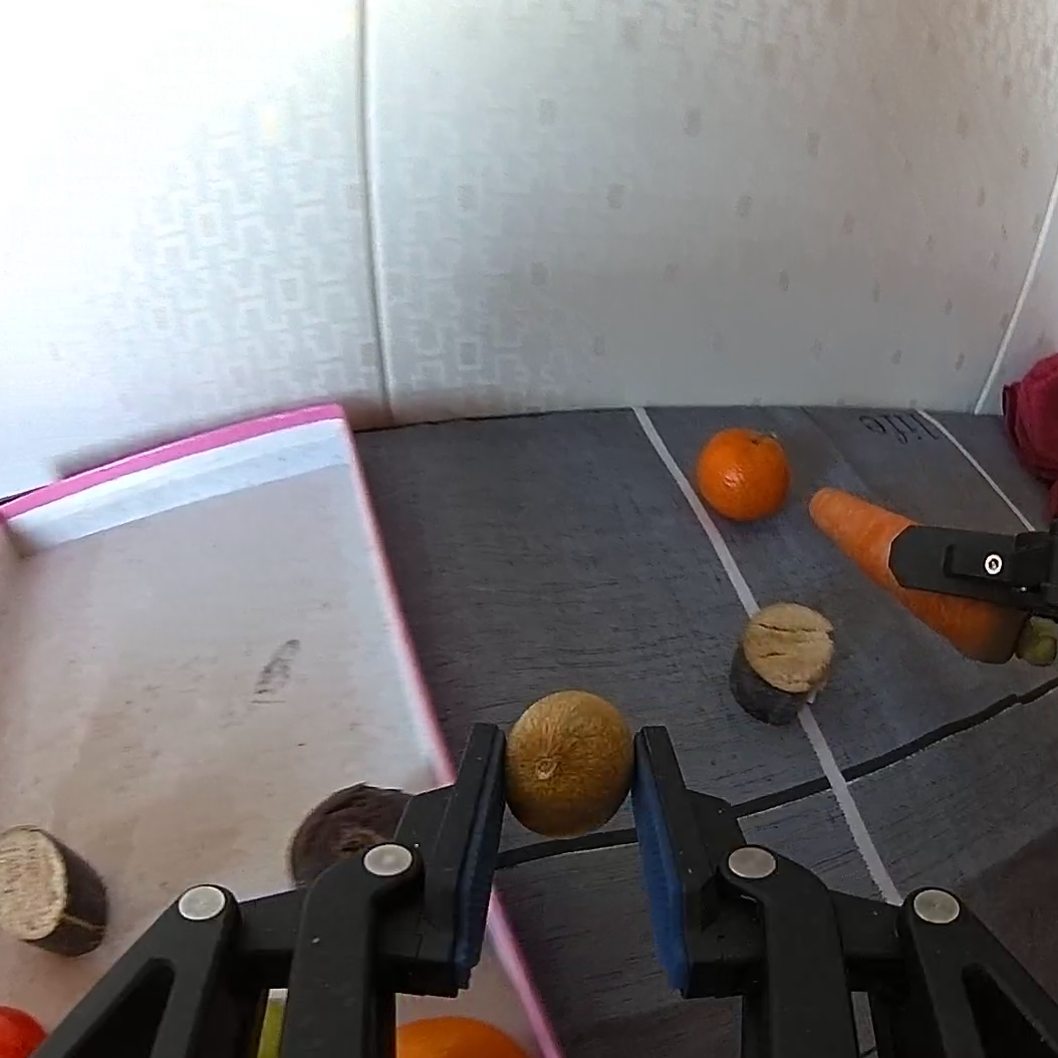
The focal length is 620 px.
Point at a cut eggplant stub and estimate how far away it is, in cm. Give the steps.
Pixel: (784, 648)
Edges: (753, 717), (808, 607)
Size in the image = √((808 − 753)² + (717 − 607)²) = 123 px
Real size ≈ 3.9 cm
Depth = focal length × real size / size in the image = 620 × 3.9 / 123 = 19.7 cm
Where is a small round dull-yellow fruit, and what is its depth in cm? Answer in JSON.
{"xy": [567, 766], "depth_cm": 10.7}
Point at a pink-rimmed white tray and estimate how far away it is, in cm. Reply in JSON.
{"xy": [177, 652], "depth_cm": 18.8}
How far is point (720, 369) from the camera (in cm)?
30.2
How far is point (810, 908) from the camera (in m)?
0.07
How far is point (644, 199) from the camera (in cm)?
22.7
